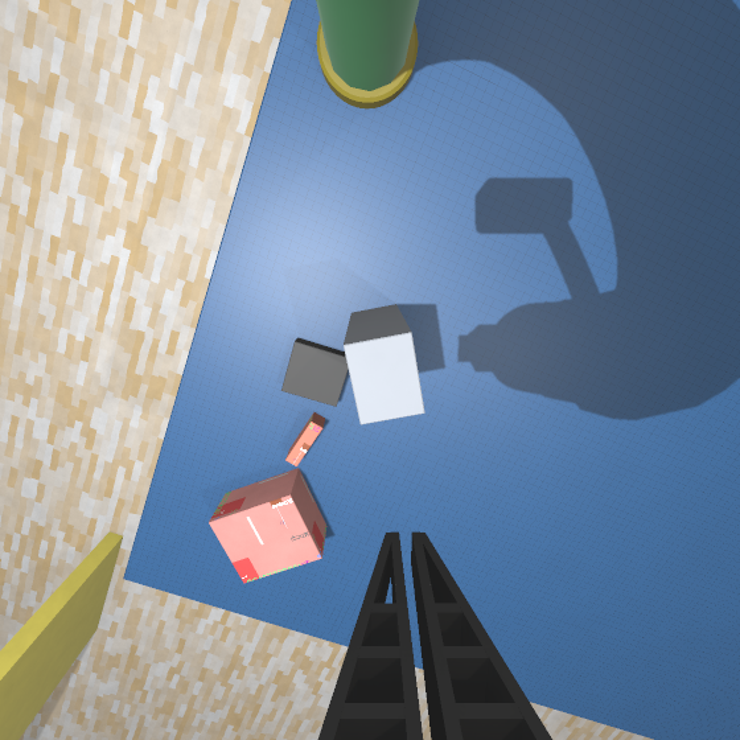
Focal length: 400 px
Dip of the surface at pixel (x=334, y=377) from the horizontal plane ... 0 degrees
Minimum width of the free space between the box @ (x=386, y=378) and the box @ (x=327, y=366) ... 8 mm
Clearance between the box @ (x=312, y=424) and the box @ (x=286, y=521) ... 18 mm
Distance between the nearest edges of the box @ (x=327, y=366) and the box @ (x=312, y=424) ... 22 mm
